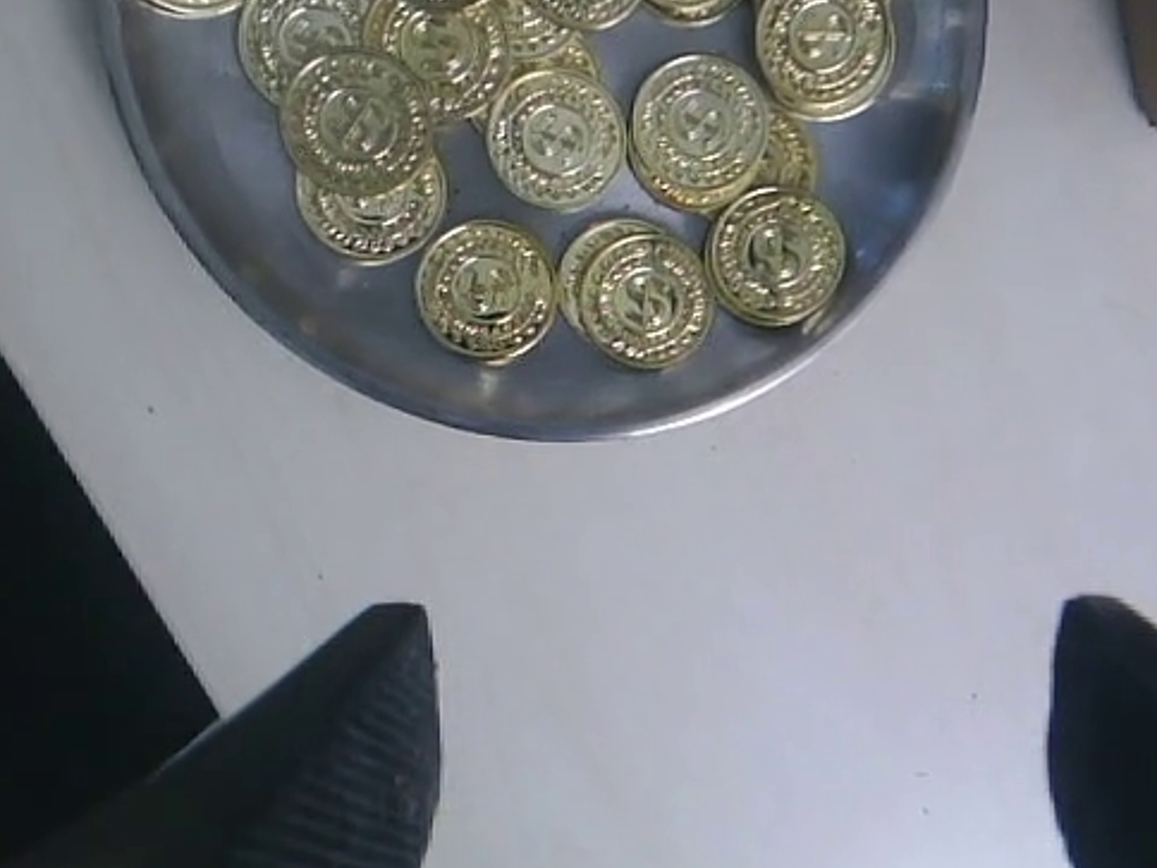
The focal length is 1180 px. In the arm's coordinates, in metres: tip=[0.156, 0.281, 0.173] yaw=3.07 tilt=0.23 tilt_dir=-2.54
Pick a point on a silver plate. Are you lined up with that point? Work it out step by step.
Silver plate: pixel (204, 137)
Where the gripper would land: (596, 341)
Gap right in the picture ≈ -0.089 m
Gap up in the picture ≈ 0.048 m
Picture right, in the arm's axes = (cos(yaw), sin(yaw)) = (cos(3.07), sin(3.07)) = (-0.997, 0.072)
Picture up, in the arm's axes = (-sin(yaw), cos(yaw)) = (-0.072, -0.997)
Move = gap right × picture right + gap up × picture up = -0.089 × (-0.997, 0.072) + 0.048 × (-0.072, -0.997) = (0.085, -0.054) m
Target = tip + move = (0.156, 0.281) + (0.085, -0.054) = (0.241, 0.227) m
Length of the move = √(0.085² + (-0.054)²) = 0.101 m
Lined up (within 0.02 m)? 0.101 ≥ 0.02, so no
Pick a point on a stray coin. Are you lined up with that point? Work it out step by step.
Stray coin: pixel (486, 292)
Where the gripper would land: (596, 341)
Gap right in the picture ≈ -0.026 m
Gap up in the picture ≈ 0.012 m
Picture right, in the arm's axes = (cos(yaw), sin(yaw)) = (cos(3.07), sin(3.07)) = (-0.997, 0.072)
Picture up, in the arm's axes = (-sin(yaw), cos(yaw)) = (-0.072, -0.997)
Move = gap right × picture right + gap up × picture up = -0.026 × (-0.997, 0.072) + 0.012 × (-0.072, -0.997) = (0.025, -0.014) m
Target = tip + move = (0.156, 0.281) + (0.025, -0.014) = (0.181, 0.267) m
Length of the move = √(0.025² + (-0.014)²) = 0.029 m
Lined up (within 0.02 m)? 0.029 ≥ 0.02, so no
